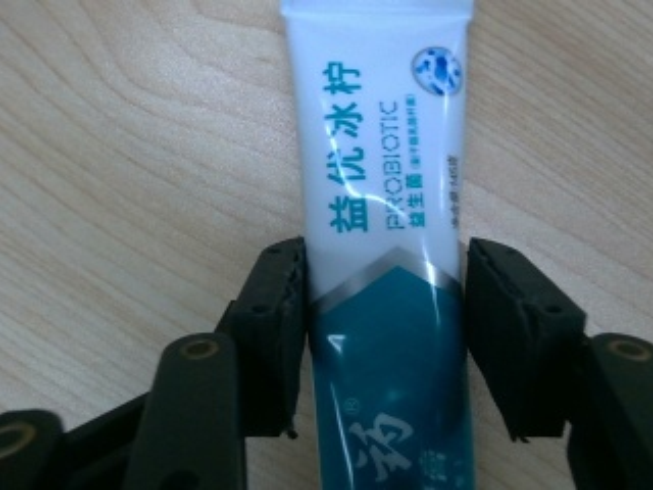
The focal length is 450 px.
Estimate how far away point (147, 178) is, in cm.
11.1
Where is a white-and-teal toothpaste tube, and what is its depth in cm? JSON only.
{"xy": [376, 50], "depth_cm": 8.4}
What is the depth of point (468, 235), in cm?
11.3
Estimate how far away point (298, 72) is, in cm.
8.5
